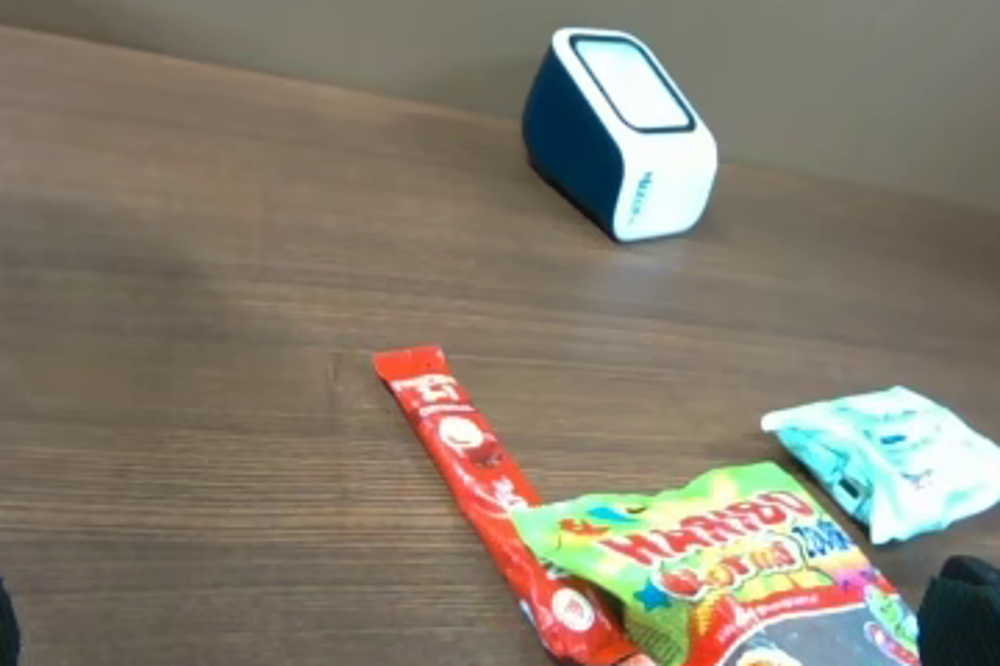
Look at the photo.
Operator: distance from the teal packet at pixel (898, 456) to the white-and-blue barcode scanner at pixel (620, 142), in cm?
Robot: 22.6
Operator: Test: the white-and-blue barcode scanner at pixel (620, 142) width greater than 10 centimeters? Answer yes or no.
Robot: Yes.
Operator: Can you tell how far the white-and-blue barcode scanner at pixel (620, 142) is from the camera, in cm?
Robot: 52.0
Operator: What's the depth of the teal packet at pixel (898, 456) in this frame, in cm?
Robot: 39.7
